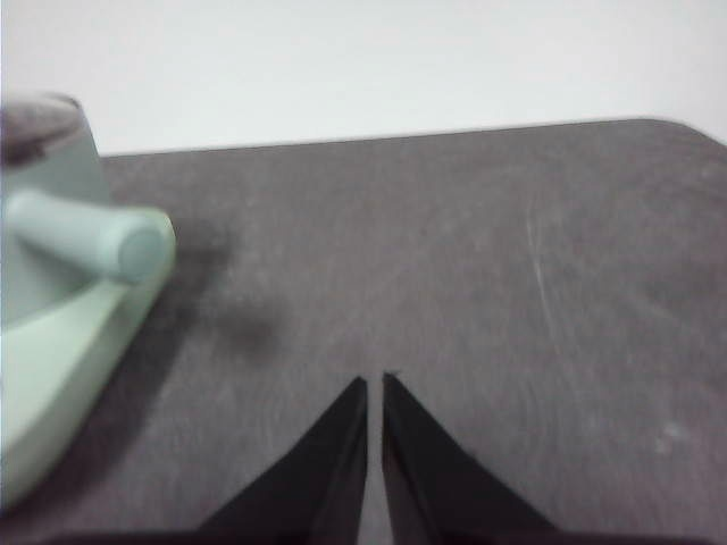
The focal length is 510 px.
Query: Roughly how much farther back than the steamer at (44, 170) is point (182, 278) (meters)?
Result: 0.153
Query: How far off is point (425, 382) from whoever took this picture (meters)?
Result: 0.305
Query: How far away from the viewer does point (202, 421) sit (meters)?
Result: 0.286
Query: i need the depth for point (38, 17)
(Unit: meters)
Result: 0.627
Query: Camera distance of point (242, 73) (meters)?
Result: 0.671
